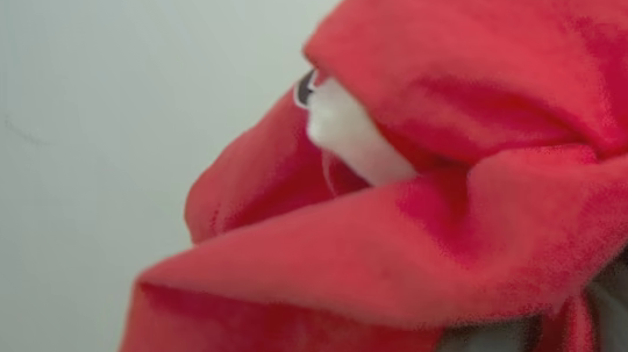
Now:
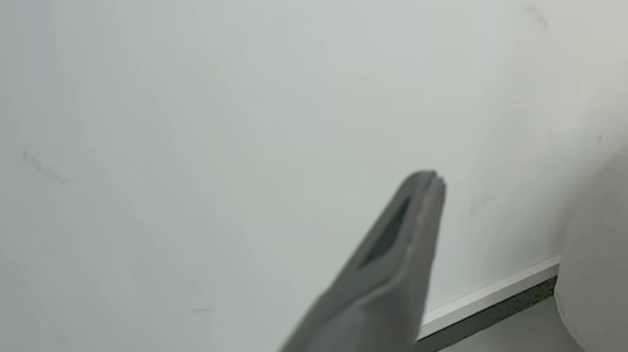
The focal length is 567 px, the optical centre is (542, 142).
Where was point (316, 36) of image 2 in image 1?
[268, 24]
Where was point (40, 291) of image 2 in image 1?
[31, 252]
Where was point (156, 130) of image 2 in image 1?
[128, 110]
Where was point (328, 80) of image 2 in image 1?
[280, 63]
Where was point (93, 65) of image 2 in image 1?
[70, 54]
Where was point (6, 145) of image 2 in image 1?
out of view
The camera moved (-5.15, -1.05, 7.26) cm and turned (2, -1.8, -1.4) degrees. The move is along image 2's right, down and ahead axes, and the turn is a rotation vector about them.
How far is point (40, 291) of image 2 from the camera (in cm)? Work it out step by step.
Match in image 1: (31, 252)
Lens distortion: too large to triangulate
Estimated depth ≈ 41.5 cm
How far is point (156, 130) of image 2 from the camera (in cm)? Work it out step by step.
Match in image 1: (128, 110)
Lens distortion: too large to triangulate
Estimated depth ≈ 41.9 cm
